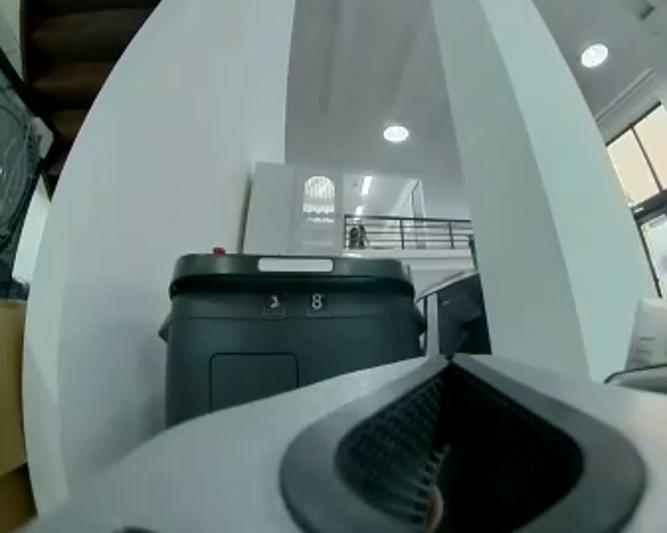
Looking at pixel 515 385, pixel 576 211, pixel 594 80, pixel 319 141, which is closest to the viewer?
pixel 515 385

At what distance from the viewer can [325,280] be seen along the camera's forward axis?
23.70 inches

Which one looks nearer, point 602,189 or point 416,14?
point 602,189

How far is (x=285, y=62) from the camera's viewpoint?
7.740 feet

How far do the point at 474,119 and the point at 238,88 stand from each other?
3.931ft

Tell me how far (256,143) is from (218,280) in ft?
4.84

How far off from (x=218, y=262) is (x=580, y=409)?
0.56 metres

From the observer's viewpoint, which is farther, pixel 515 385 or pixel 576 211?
pixel 576 211

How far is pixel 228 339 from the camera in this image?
22.46 inches

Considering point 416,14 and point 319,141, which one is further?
point 319,141

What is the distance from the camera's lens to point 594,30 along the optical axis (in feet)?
3.07

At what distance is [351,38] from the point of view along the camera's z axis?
385.4 cm

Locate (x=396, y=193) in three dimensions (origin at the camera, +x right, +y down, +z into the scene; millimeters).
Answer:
(1269, -1520, 6048)

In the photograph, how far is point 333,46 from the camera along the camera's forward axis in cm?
400.0

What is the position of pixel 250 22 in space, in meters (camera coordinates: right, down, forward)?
(-0.486, -1.123, 1.219)

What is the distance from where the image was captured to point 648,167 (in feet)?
10.44

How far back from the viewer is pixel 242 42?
1198 millimetres

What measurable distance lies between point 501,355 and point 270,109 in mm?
2206

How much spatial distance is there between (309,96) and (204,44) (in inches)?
178.05

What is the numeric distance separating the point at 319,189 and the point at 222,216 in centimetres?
61.1

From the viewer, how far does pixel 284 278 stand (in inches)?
21.77

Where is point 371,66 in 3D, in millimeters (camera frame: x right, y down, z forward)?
(423, -3201, 4215)

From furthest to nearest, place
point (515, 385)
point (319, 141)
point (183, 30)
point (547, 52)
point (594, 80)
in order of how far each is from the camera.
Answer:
point (319, 141) > point (594, 80) > point (183, 30) > point (547, 52) > point (515, 385)
